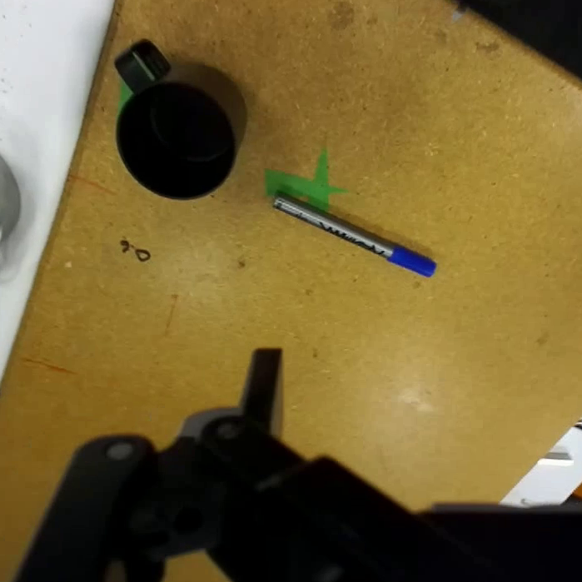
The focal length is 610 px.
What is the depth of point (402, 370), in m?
0.670
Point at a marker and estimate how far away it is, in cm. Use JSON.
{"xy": [402, 258], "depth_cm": 58.1}
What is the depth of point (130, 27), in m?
0.486
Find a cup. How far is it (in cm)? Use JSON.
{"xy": [181, 121], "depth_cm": 49.5}
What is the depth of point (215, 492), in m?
0.112
